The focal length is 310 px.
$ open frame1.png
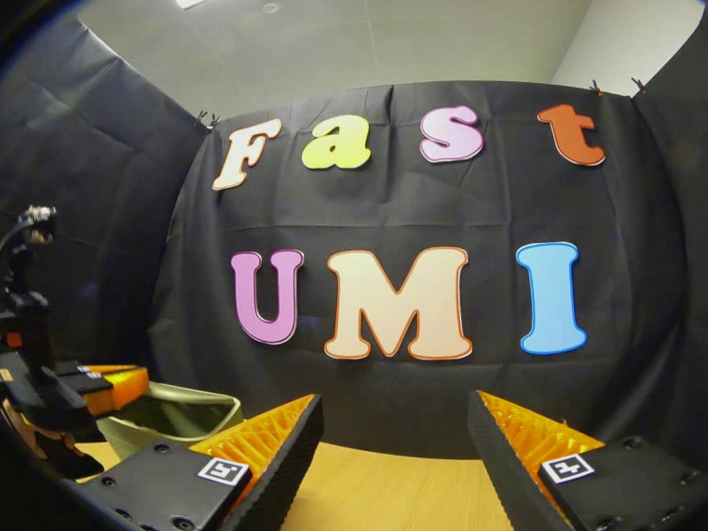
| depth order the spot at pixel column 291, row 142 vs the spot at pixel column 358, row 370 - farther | The spot at pixel column 291, row 142 |
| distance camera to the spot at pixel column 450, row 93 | 867mm |
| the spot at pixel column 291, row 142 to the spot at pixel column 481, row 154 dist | 665mm |
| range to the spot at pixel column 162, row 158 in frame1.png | 952mm |
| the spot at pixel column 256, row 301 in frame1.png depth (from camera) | 858mm |
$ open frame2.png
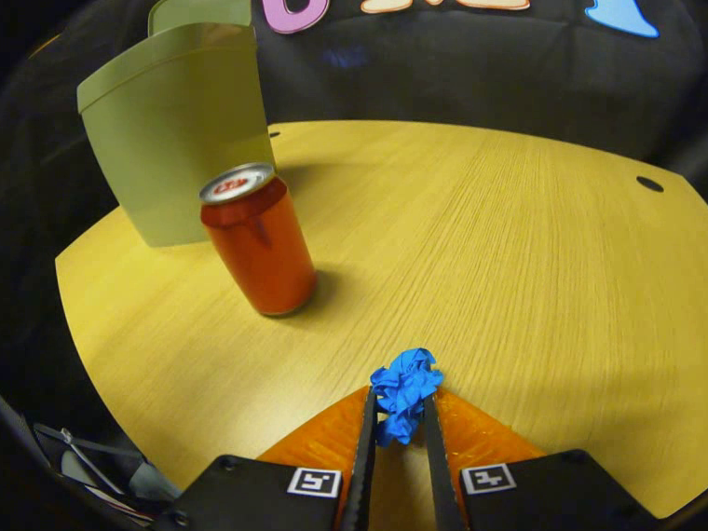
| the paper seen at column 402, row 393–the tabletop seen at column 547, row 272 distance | 185mm |
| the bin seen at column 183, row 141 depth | 250mm |
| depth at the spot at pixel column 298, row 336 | 218mm |
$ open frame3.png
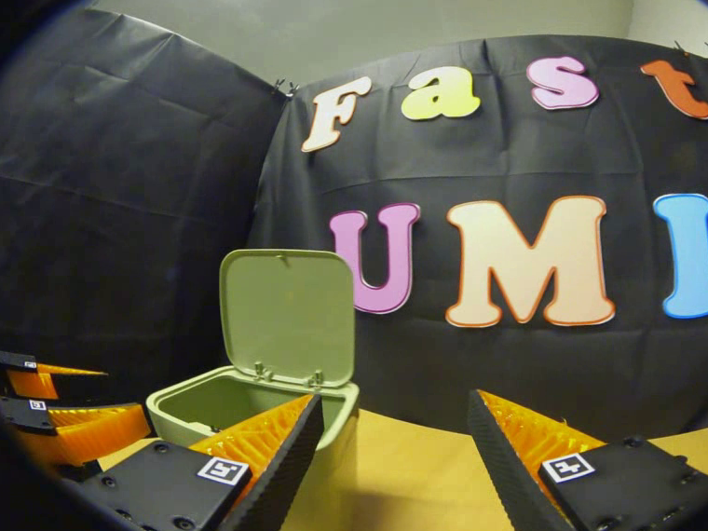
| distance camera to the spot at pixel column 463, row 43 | 723mm |
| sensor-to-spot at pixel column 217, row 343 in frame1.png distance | 877mm |
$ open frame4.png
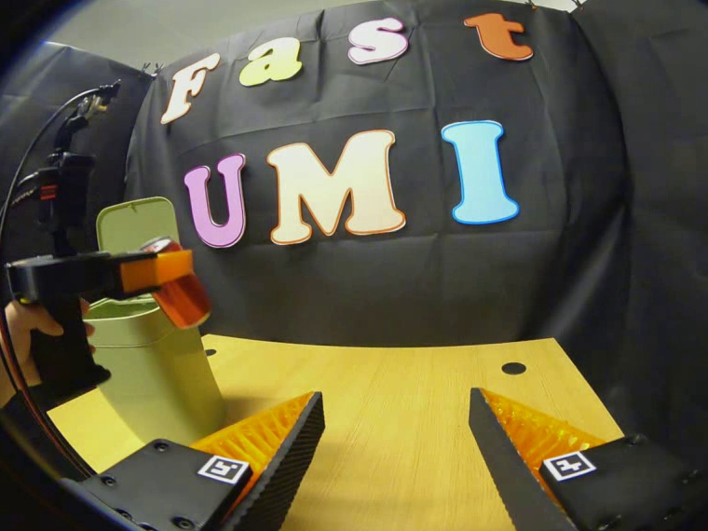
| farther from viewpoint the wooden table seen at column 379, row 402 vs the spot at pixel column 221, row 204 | The spot at pixel column 221, row 204 |
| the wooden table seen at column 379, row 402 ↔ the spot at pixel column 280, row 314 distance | 452mm |
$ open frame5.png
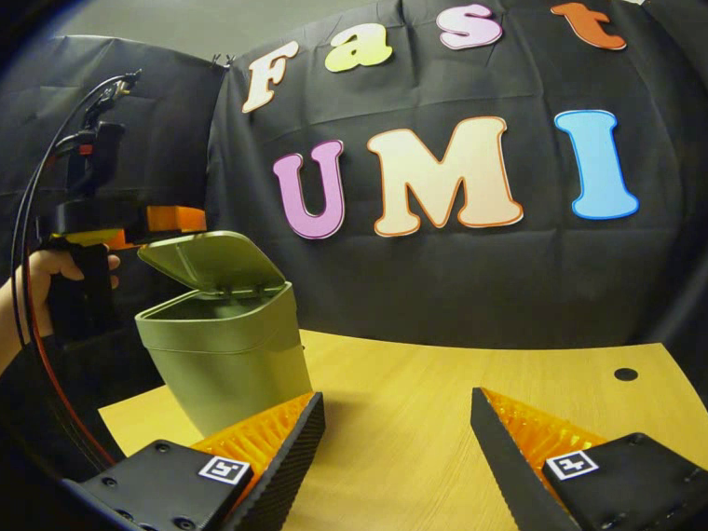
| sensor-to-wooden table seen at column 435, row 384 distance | 559mm |
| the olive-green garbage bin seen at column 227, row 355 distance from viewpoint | 321mm |
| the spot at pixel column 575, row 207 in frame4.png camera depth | 599mm |
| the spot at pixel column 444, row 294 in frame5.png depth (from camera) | 723mm |
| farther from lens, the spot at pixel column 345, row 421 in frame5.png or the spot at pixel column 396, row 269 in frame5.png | The spot at pixel column 396, row 269 in frame5.png |
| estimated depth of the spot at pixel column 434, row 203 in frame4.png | 707mm |
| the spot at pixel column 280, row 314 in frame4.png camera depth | 863mm |
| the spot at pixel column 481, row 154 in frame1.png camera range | 758mm |
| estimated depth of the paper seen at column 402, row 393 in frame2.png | 125mm |
